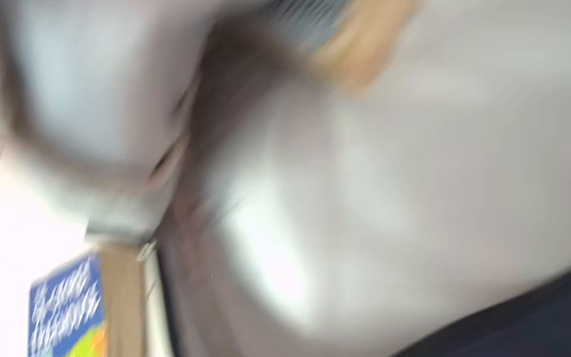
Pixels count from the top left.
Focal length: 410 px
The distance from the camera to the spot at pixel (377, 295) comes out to 18.6 centimetres.
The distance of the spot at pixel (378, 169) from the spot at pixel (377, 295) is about 5.6 centimetres.
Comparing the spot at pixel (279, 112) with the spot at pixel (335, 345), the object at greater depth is the spot at pixel (279, 112).
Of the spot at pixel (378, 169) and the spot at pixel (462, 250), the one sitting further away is the spot at pixel (378, 169).
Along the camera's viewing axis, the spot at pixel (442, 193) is 18.2 centimetres out.
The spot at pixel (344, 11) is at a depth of 19.7 centimetres.
